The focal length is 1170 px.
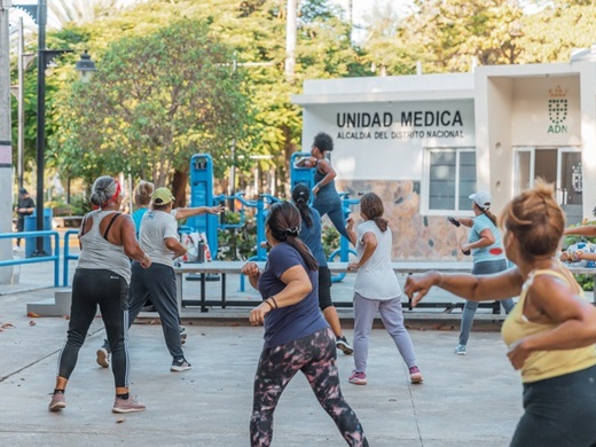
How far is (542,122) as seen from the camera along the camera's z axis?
26026 millimetres

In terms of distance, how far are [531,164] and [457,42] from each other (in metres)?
17.4

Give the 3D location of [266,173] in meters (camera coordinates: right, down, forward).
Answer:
(-1.35, -2.14, 50.23)

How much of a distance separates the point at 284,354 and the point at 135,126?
2649 cm

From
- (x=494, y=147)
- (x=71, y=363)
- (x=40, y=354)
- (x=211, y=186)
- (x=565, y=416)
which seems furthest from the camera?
(x=494, y=147)

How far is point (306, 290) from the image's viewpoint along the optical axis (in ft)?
19.1

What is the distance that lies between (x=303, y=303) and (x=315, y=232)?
4.31 m

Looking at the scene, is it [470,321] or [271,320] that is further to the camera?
[470,321]

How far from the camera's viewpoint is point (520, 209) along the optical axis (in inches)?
155

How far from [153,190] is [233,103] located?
72.7 feet

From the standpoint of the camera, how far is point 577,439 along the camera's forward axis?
12.7ft

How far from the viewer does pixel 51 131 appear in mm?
40867

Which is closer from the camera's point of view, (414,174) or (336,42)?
(414,174)

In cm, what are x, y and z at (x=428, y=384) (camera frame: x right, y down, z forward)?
(103, 127, 925)

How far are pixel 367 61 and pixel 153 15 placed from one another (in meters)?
11.3

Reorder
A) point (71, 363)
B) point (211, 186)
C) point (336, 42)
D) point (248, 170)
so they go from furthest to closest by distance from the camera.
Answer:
point (336, 42) → point (248, 170) → point (211, 186) → point (71, 363)

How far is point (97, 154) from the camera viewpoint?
33.0m

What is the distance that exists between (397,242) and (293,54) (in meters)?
13.7

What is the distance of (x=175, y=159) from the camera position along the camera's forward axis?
3325 cm

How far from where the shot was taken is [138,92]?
32044mm

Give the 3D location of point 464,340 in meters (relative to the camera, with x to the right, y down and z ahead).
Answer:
(1.55, 1.09, 10.86)

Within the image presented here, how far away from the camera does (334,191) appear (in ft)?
44.1
